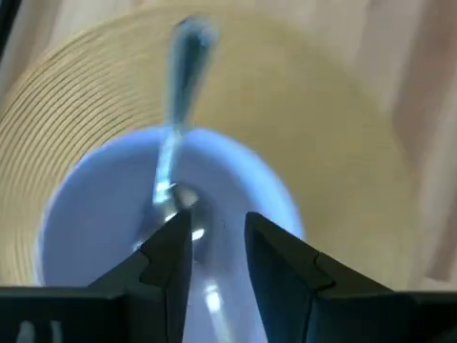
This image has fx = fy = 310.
With respect to the gripper's fingertips, which is farther: the round woven placemat at column 33, row 125 or the pale lilac bowl at column 100, row 219?
A) the pale lilac bowl
B) the round woven placemat
B) the round woven placemat
Please say whether the round woven placemat at column 33, row 125 appears left or right of the metal spoon at column 176, row 125 in the photo.
A) right
B) left
B) left
In this photo, which way must the pale lilac bowl at column 100, row 219 travel vertically to reach the metal spoon at column 176, row 125: up or down?
A) down
B) up
B) up
